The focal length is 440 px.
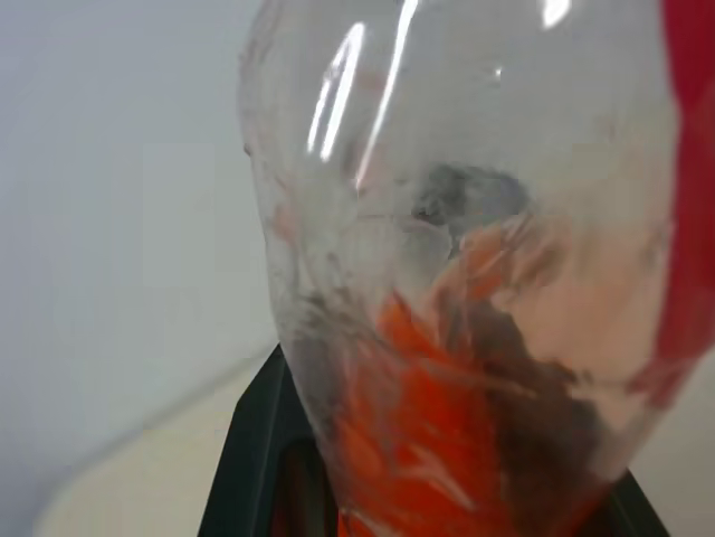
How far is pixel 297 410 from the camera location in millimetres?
70

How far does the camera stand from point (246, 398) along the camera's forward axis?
0.249ft

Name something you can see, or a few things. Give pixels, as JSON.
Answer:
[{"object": "bottle", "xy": [469, 280]}]
